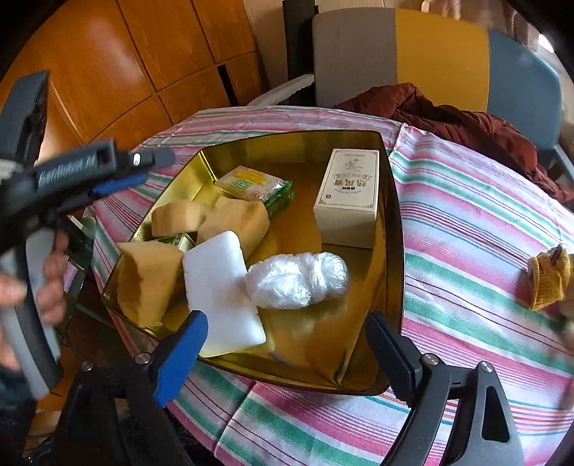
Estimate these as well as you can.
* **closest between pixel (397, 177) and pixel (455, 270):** pixel (455, 270)
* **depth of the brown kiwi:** not in view
